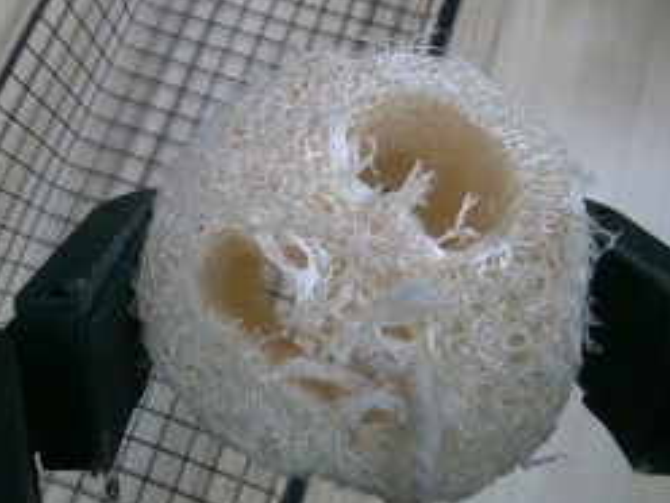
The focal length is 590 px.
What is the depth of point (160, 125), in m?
0.29
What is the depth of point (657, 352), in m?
0.07
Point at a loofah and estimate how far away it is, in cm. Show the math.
Location: (366, 258)
Opposite edges: (159, 194), (581, 338)
Size in the image = √((581 - 159)² + (338 - 194)²) = 446 px
Physical size ≈ 5.7 cm
Distance = focal length × physical size / size in the image = 590 × 5.7 / 446 = 7.5 cm
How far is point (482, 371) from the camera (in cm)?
6.8
